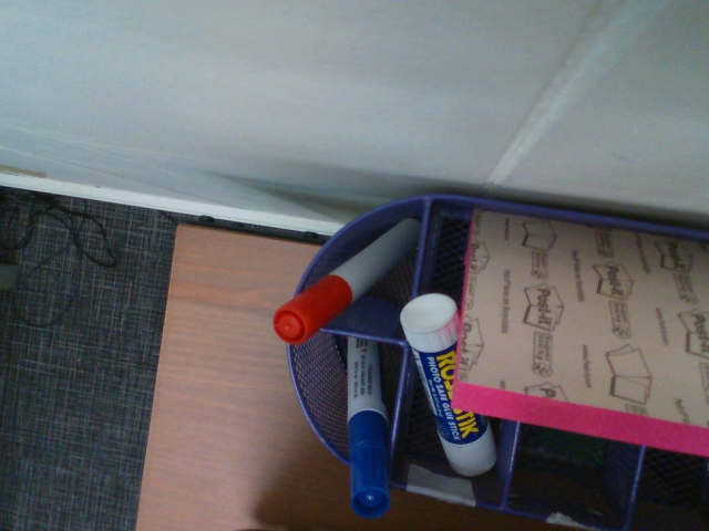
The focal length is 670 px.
- the blue marker depth (mm): 241
- the spot at pixel x=462, y=428 / the glue stick at x=443, y=377 distance (mm): 28
- 3D dist the spot at pixel x=188, y=391 to the spot at pixel x=540, y=261 (mm): 211
- the spot at pixel x=647, y=445 depth from viewpoint (mm): 192
- pixel of the red marker: x=332, y=298
